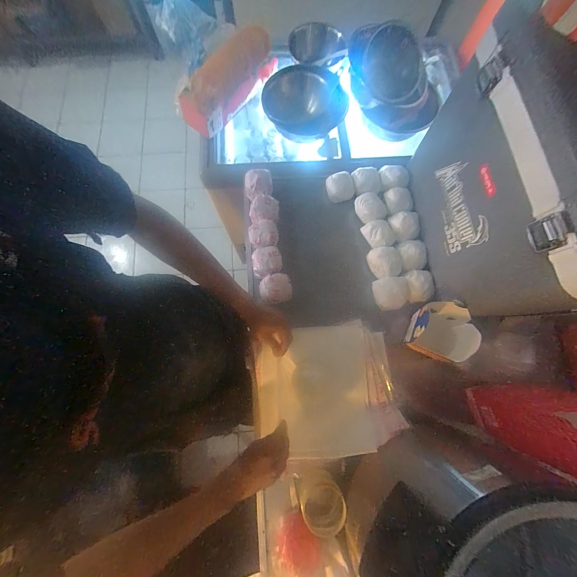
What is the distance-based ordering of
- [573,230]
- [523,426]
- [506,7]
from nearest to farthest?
[573,230] → [506,7] → [523,426]

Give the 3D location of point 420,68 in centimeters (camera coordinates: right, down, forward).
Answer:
(33.2, -55.5, 61.4)

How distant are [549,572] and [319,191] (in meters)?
0.912

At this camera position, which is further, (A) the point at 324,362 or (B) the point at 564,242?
(A) the point at 324,362

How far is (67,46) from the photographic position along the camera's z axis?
170.9 cm

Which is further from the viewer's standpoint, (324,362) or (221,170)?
(221,170)

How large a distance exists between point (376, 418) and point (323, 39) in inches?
47.20

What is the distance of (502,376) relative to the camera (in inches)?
21.97

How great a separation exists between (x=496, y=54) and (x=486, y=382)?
2.118 feet

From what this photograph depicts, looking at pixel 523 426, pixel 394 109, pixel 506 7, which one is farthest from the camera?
pixel 394 109

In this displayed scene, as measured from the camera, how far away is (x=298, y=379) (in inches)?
22.64

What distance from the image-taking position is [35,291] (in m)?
0.808

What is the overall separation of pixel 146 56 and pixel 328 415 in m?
2.502

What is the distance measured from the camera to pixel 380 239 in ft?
2.175

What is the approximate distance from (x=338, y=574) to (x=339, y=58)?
1.381 metres

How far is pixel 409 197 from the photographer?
694mm

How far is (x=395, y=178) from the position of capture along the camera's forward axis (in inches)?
28.51

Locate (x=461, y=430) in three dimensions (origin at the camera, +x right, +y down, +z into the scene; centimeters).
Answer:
(38.1, 31.2, 53.6)

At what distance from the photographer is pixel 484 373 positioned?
1.886 ft

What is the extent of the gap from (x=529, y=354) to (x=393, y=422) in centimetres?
34.9

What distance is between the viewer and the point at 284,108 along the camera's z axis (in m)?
0.722

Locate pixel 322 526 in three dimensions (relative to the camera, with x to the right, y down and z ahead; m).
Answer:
(0.071, 0.497, 0.508)

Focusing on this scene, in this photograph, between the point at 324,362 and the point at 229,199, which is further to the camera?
the point at 229,199
